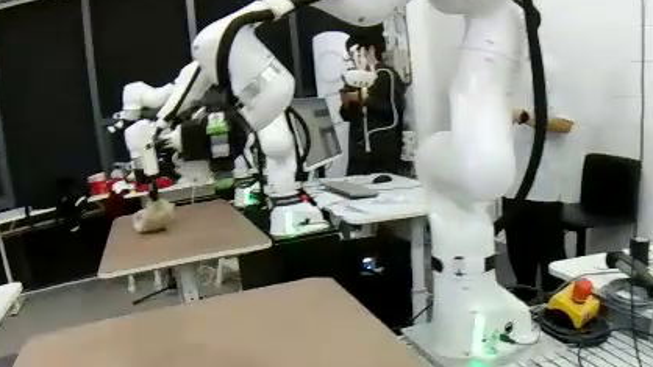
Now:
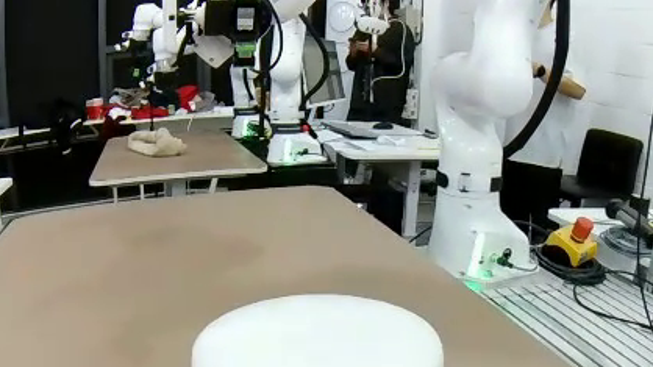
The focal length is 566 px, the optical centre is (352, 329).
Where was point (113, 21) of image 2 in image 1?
[106, 92]
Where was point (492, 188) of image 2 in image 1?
[487, 267]
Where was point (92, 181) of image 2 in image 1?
[101, 274]
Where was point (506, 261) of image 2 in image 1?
[508, 337]
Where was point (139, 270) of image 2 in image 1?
out of view
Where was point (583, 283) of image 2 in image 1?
[588, 345]
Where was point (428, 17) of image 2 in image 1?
[415, 61]
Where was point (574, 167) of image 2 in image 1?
[576, 195]
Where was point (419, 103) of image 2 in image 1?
[417, 144]
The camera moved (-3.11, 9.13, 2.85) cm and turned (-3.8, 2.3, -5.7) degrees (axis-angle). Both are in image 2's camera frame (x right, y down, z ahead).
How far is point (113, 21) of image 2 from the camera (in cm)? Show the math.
Same point in image 1: (106, 92)
Lens distortion: too large to triangulate
Estimated depth ~ 363.9 cm
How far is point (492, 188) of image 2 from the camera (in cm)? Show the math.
Same point in image 1: (487, 267)
Lens distortion: too large to triangulate
Estimated depth ~ 92.2 cm
